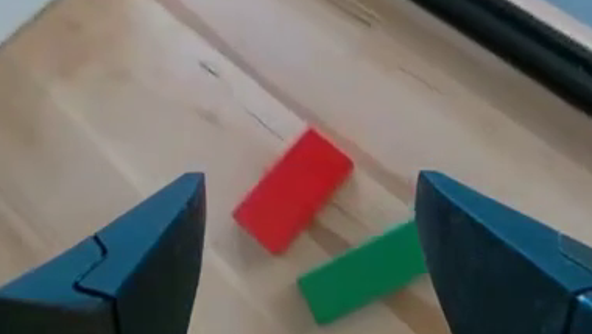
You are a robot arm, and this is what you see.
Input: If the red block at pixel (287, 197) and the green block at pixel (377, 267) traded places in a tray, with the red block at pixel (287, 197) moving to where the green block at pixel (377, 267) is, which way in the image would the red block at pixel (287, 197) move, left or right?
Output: right
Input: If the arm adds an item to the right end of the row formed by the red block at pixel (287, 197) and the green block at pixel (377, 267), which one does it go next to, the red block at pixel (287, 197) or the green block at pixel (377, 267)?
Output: the green block
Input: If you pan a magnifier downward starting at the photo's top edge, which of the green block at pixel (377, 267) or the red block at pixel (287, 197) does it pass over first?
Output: the red block
